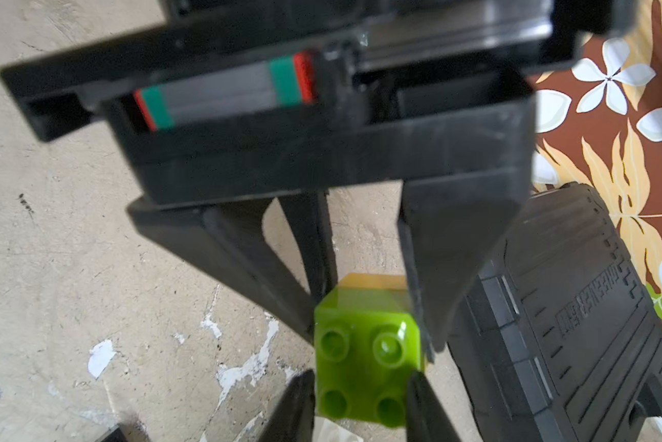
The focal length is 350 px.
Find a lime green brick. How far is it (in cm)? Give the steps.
Position in the image: (368, 336)
Edges: (316, 350), (422, 350)
Apparent span = 422 - 316 = 106 px
Physical span: about 3.0 cm
Distance = focal length * physical span / apparent span = 350 * 3.0 / 106 = 9.9 cm
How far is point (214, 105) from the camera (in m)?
0.052
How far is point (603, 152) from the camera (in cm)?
52.3
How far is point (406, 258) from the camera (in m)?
0.068
